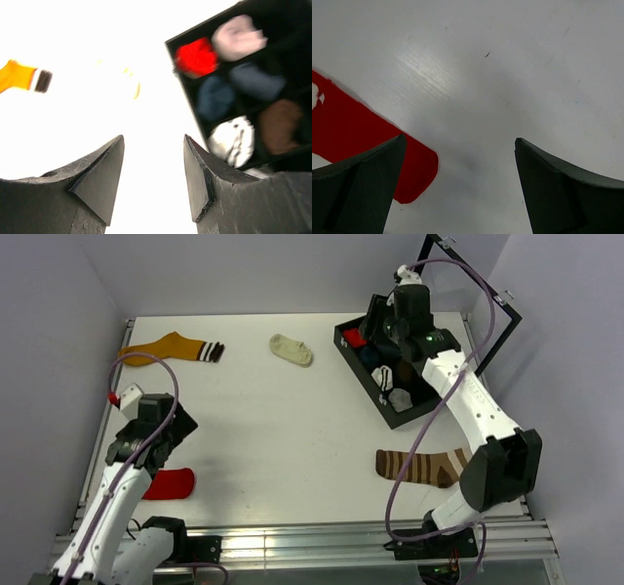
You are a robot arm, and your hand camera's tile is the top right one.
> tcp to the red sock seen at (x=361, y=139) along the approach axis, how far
5.5 cm
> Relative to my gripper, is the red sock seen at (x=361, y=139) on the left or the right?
left
